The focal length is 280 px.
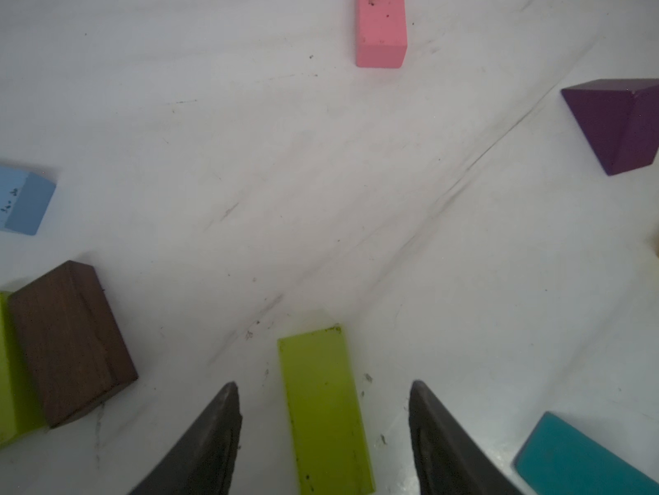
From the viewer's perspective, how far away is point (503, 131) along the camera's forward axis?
165mm

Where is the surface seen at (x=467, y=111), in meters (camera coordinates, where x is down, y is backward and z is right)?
(-0.078, -0.168, 0.084)

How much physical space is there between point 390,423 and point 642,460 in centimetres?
11.1

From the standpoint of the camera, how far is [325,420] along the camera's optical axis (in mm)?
116

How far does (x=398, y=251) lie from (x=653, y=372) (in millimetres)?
131

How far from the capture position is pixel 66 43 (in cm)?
17.4

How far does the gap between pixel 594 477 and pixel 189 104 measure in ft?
0.835

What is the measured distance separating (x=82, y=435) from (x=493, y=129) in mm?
257

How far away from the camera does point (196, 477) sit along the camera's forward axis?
66 millimetres

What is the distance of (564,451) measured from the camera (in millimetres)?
119

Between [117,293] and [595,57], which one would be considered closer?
[117,293]

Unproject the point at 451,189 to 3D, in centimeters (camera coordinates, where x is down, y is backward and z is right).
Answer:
(-3.1, -15.6, 6.8)

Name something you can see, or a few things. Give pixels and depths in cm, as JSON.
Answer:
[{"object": "green block", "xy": [325, 407], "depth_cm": 11.7}, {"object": "brown block", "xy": [67, 338], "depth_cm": 11.9}]

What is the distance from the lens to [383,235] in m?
0.149

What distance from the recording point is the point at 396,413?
0.425ft

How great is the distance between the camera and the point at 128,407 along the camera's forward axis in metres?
0.127

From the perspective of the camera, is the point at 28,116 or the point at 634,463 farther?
the point at 28,116

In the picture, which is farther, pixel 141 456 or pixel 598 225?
pixel 598 225
